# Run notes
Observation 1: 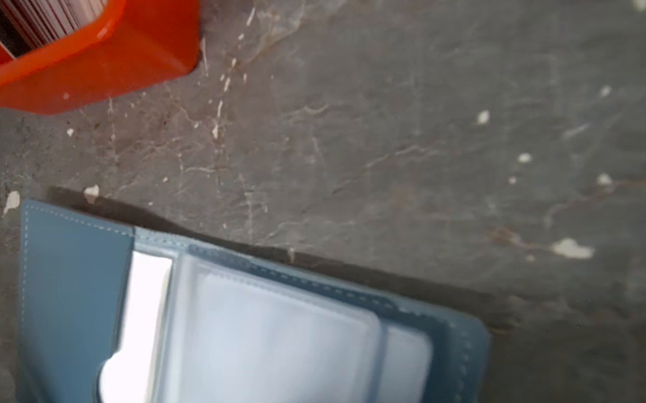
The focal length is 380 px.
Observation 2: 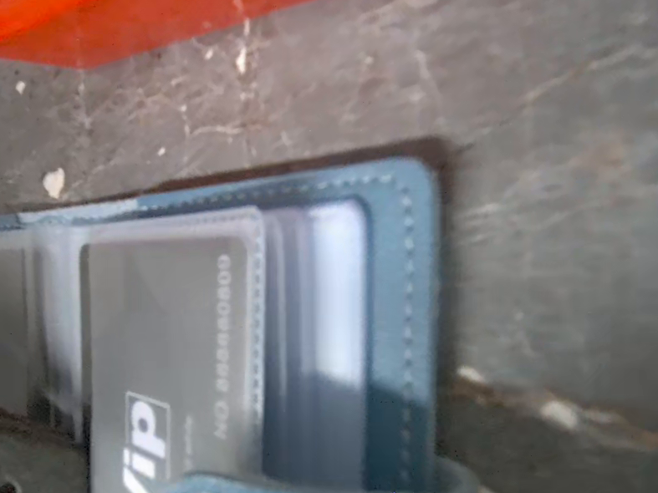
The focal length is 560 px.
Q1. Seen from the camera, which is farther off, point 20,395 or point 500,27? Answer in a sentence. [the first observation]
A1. Between point 20,395 and point 500,27, the greater distance from the camera belongs to point 20,395.

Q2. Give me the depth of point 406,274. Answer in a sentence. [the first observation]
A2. The depth of point 406,274 is 3.8 inches.

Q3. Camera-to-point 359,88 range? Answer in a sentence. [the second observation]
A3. Looking through the camera, point 359,88 is about 3.8 inches away.

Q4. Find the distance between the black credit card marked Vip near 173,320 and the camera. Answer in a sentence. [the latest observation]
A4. From the lens, the black credit card marked Vip near 173,320 is about 3.7 inches away.

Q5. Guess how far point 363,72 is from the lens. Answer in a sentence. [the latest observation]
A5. The camera is separated from point 363,72 by 3.8 inches.

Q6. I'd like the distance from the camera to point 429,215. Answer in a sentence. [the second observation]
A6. The z-distance from the camera to point 429,215 is 3.3 inches.

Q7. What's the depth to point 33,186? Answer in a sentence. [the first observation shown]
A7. The picture puts point 33,186 at a depth of 5.7 inches.

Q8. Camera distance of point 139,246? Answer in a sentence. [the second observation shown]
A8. Measured from the camera, point 139,246 is 3.9 inches away.

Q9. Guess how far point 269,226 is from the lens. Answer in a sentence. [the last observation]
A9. The depth of point 269,226 is 3.4 inches.

